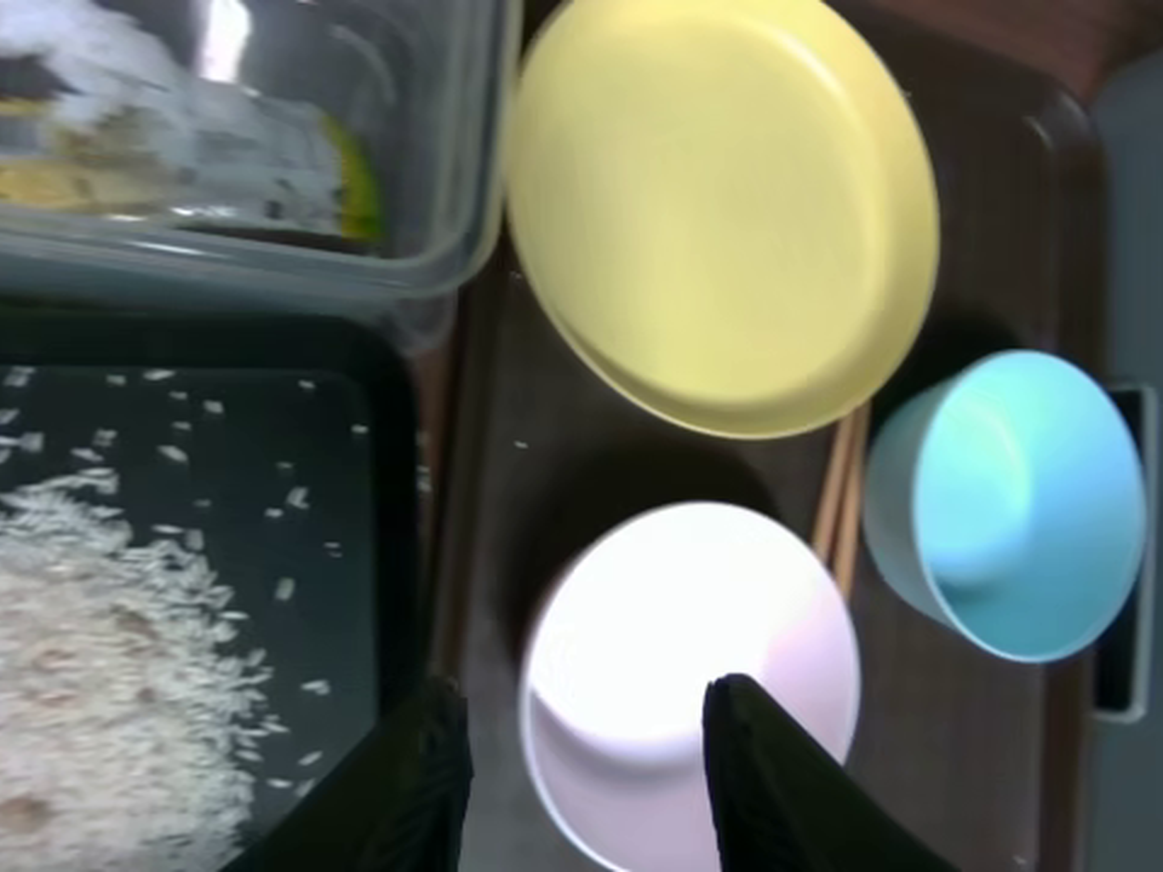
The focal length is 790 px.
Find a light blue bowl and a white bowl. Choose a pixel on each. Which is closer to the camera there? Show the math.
Light blue bowl: at (1006, 483), depth ≈ 34.8 cm
White bowl: at (696, 601), depth ≈ 29.8 cm
Depths: 29.8 < 34.8
Closer to the camera: white bowl
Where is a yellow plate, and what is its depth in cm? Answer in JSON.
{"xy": [728, 226], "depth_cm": 31.5}
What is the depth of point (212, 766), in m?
0.241
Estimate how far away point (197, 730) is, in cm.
24.0
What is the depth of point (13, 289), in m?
0.201
